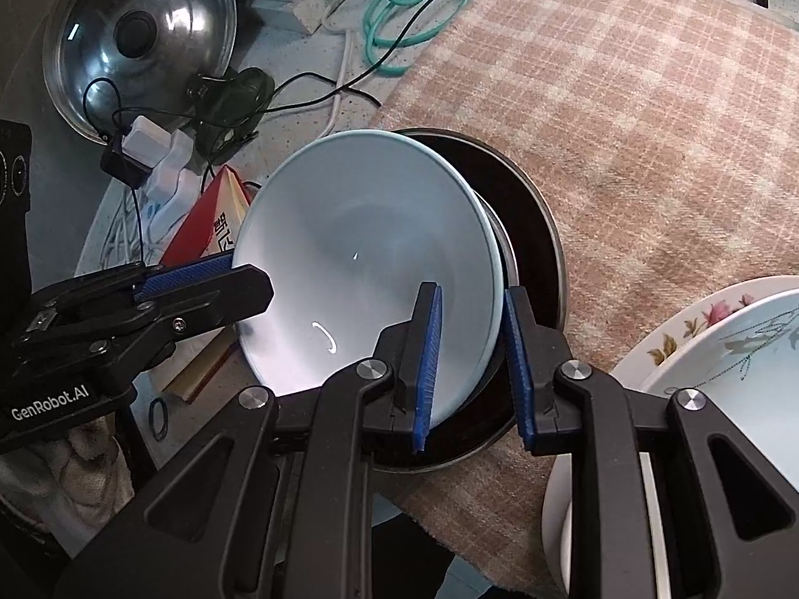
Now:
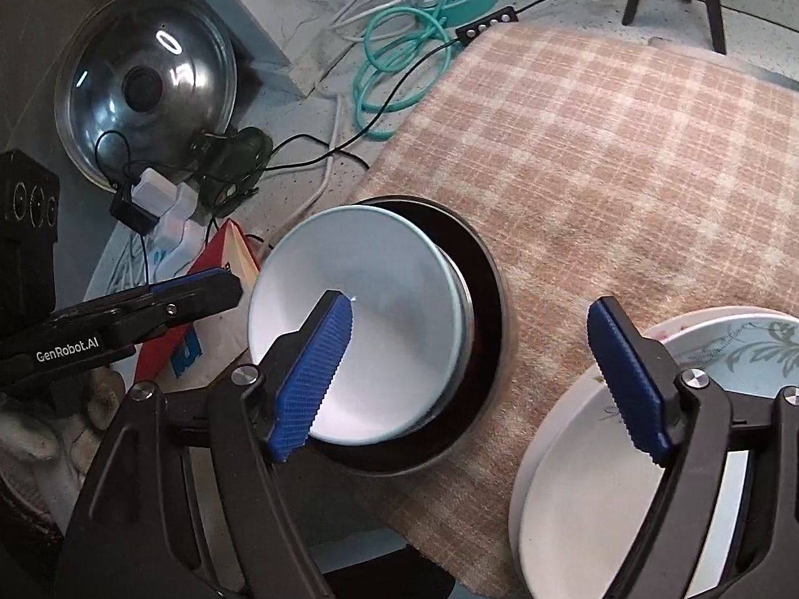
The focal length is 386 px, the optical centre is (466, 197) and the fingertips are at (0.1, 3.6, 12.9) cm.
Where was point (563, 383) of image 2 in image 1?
[607, 354]
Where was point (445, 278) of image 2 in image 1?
[484, 231]
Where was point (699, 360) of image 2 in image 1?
[765, 335]
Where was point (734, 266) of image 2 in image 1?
[790, 231]
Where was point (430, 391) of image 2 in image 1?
[468, 371]
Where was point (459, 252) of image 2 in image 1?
[501, 196]
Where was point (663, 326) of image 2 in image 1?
[722, 295]
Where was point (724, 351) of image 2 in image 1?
[790, 326]
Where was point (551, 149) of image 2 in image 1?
[591, 87]
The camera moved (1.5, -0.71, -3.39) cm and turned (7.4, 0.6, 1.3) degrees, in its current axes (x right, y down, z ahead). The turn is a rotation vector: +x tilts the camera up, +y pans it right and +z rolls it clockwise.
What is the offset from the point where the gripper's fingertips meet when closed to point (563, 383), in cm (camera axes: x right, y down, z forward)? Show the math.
In image 1: (607, 354)
Lens distortion: too large to triangulate
Depth ≈ 19.2 cm
Right of the camera ≈ 5.4 cm
Down from the camera ≈ 10.3 cm
From the fingertips = (right, down, depth) - fingertips = (5.4, 10.3, 19.2) - (0.1, 3.6, 12.9) = (5.3, 6.7, 6.3) cm
Between the fingers? no
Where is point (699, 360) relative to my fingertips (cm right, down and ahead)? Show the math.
In image 1: (765, 335)
Lens distortion: too large to triangulate
Depth ≈ 14.1 cm
Right of the camera ≈ 10.7 cm
Down from the camera ≈ 7.5 cm
From the fingertips = (right, down, depth) - fingertips = (10.7, 7.5, 14.1) - (0.1, 3.6, 12.9) = (10.6, 3.9, 1.2) cm
Between the fingers? no
